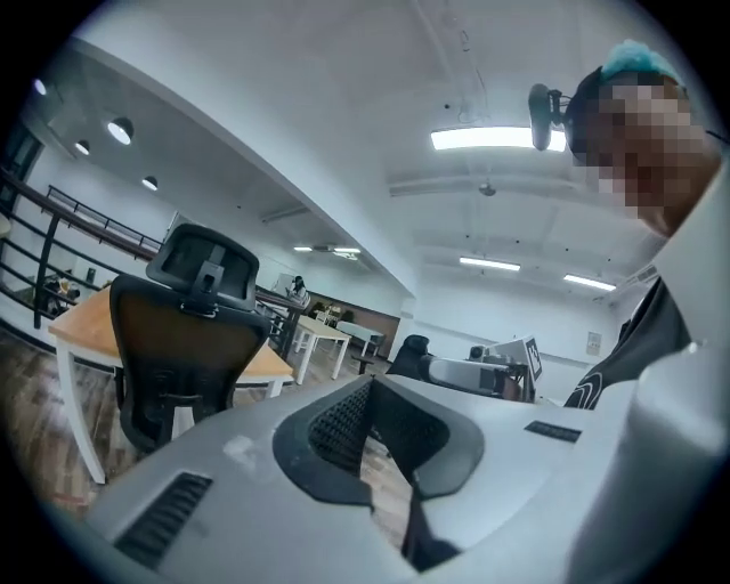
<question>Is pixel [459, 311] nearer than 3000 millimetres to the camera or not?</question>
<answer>no</answer>
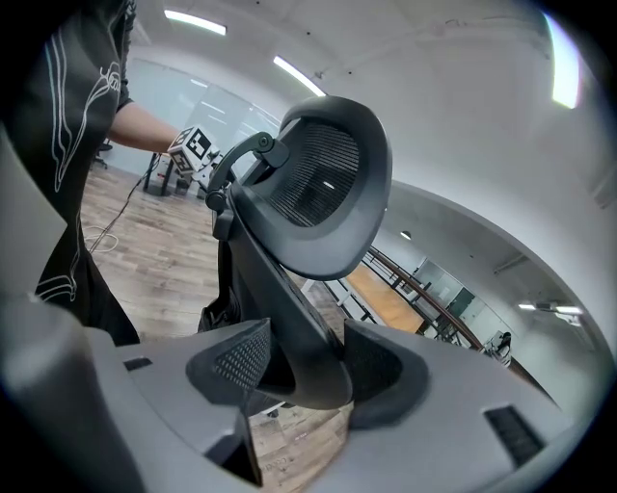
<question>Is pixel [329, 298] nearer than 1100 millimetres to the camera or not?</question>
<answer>no</answer>
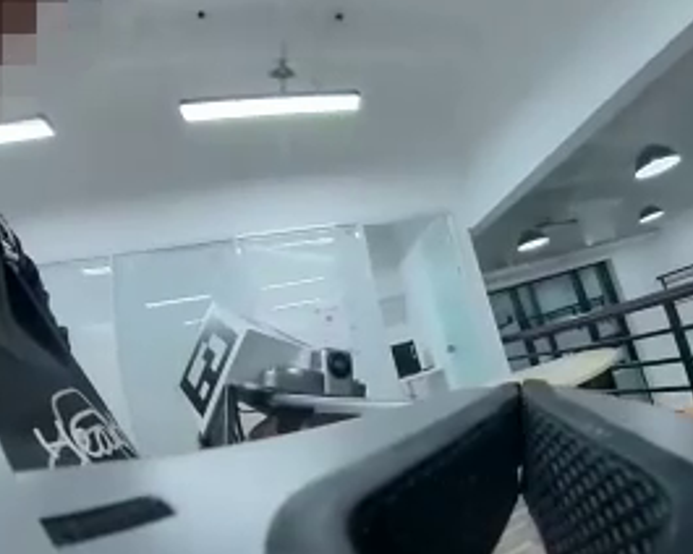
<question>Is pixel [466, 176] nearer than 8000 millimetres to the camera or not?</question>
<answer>yes</answer>
